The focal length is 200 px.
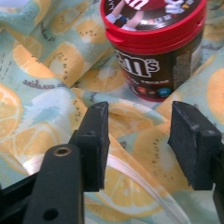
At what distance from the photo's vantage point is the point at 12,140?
0.121 metres

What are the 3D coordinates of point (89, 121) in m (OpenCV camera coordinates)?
(-0.009, 0.004, 0.083)

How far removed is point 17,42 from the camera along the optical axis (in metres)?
0.161

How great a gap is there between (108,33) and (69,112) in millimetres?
53

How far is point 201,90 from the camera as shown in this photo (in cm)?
13.8

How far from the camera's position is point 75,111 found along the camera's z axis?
0.123 meters

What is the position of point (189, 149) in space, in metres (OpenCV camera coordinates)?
(0.032, 0.015, 0.080)

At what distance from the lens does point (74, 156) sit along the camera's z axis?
67 mm

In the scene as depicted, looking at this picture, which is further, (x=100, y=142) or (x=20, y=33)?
(x=20, y=33)

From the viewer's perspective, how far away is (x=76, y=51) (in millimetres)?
180

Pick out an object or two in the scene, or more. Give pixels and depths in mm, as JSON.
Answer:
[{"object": "tub", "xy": [155, 46], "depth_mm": 113}]

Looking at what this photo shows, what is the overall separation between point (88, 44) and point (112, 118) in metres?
0.076

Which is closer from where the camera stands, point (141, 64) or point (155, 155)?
point (155, 155)

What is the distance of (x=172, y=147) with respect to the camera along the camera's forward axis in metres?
0.103

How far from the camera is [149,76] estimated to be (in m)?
0.138

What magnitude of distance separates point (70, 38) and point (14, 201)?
0.152 meters

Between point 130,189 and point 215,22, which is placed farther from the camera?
point 215,22

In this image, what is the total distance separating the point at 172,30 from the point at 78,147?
7.8 centimetres
